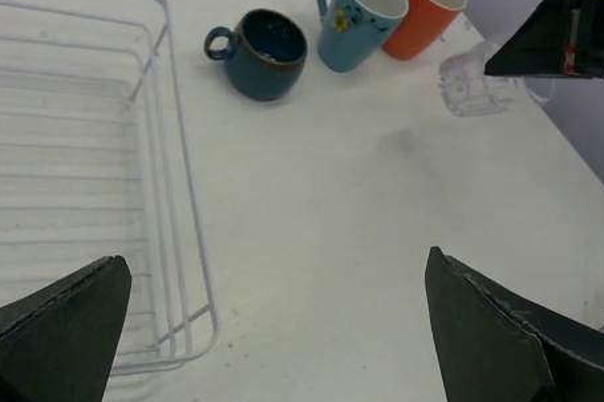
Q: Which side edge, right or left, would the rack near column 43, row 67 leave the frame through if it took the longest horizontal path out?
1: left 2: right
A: 2: right
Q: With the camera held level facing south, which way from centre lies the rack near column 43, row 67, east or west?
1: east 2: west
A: 1: east
